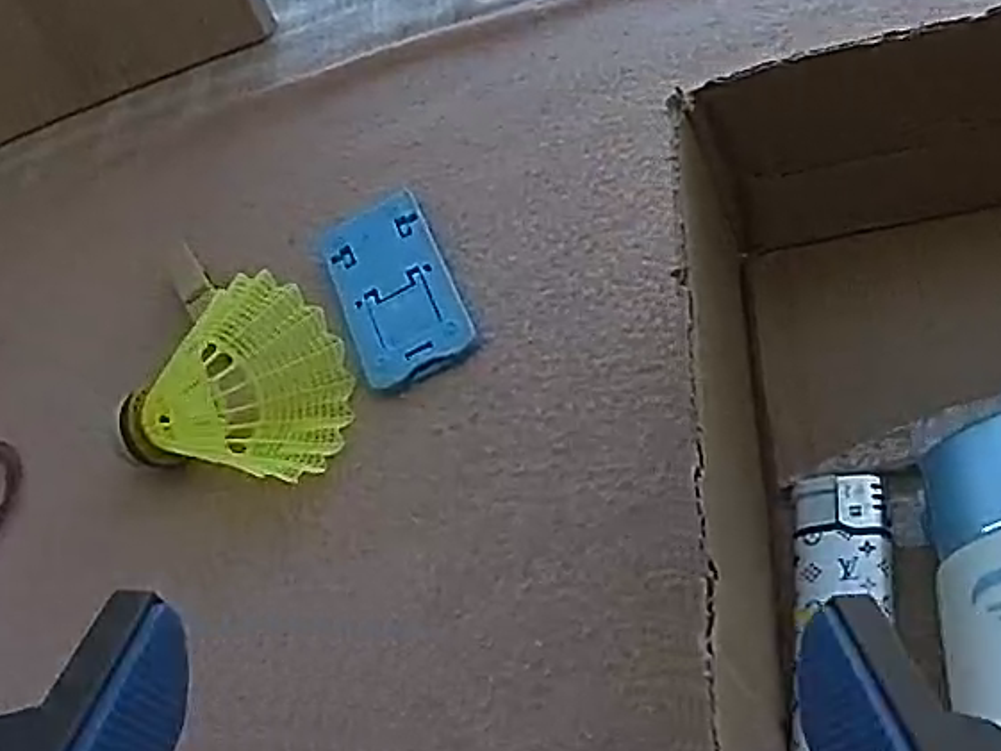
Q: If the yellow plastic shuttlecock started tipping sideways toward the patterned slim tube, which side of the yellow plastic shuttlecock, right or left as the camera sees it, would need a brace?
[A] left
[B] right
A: B
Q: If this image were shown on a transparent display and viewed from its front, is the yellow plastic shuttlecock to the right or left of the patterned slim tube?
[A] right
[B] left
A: B
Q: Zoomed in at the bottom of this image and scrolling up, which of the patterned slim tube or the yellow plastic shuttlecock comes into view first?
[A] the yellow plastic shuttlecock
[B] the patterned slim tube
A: B
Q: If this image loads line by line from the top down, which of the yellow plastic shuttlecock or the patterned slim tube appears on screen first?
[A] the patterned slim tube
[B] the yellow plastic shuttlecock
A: B
